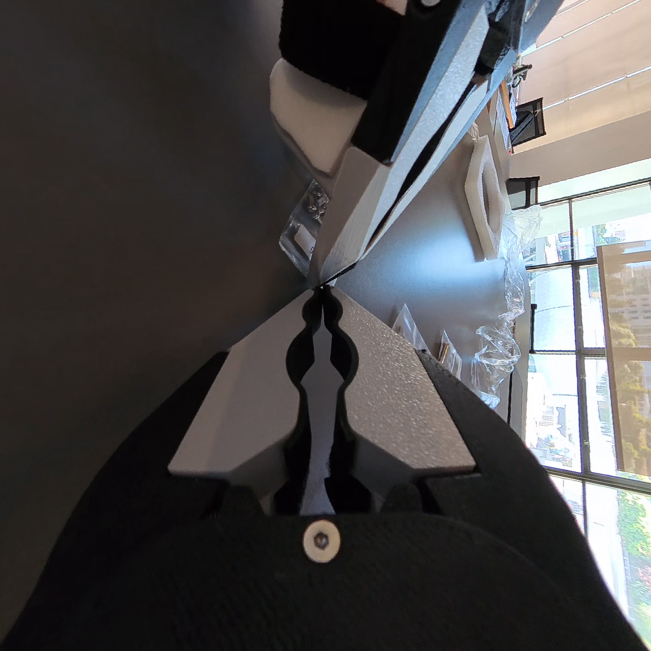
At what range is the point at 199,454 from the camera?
2.69 inches

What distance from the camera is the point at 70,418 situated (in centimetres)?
8.2

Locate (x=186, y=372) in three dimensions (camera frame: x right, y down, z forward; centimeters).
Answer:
(-4.5, 1.5, 10.5)

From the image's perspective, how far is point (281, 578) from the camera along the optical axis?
0.047 m

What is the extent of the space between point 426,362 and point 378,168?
2.34 inches

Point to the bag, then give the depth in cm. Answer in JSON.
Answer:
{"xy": [303, 237], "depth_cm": 15.1}

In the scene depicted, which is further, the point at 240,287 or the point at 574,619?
the point at 240,287

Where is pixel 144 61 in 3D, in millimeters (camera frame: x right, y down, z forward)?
(-56, -82, 98)

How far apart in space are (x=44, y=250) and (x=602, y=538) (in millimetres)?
3750

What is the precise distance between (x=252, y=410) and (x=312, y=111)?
0.324 feet

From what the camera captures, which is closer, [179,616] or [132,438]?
[179,616]

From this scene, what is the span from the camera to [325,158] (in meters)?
0.111

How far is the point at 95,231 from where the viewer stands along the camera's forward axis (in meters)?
0.086

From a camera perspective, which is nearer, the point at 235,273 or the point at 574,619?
the point at 574,619

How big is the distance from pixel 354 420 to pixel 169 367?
0.203 ft

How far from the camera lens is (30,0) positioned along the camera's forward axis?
7.7 cm

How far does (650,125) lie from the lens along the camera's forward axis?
3.900 metres

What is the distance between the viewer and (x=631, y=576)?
2.394 meters
